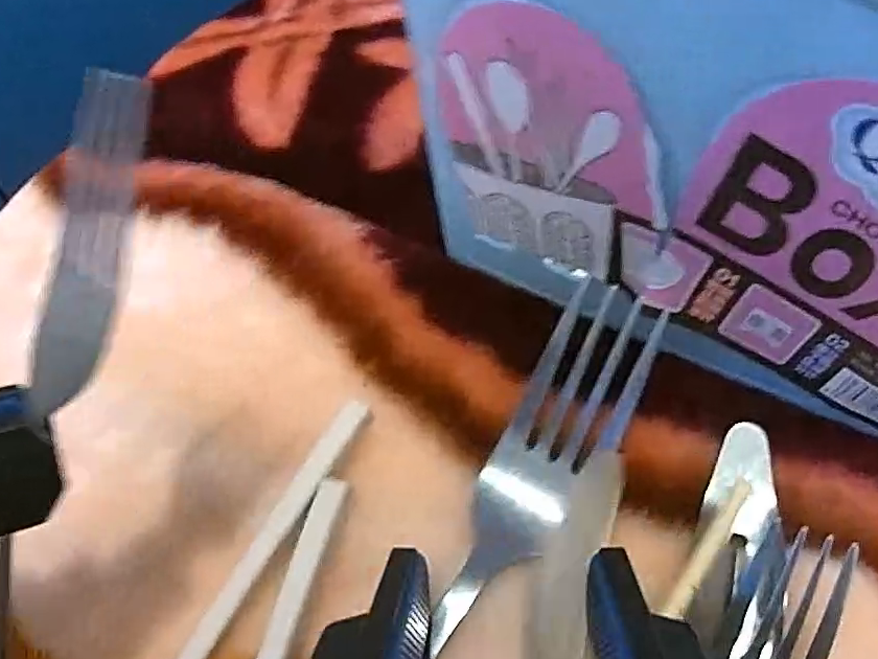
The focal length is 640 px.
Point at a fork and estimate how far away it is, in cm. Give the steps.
Position in the image: (521, 493)
Edges: (489, 458), (568, 498)
Span in pixels = sqrt((568 - 489)**2 + (498 - 458)**2) = 89 px
Real span ~ 2.0 cm
Depth = focal length * real span / span in pixels = 640 * 2.0 / 89 = 14.4 cm
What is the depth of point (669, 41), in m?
0.092
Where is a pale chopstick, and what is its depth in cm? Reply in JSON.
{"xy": [352, 417], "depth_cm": 15.1}
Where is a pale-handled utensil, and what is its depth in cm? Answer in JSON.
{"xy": [56, 361], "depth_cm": 8.5}
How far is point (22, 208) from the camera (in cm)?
21.6
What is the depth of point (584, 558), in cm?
13.1
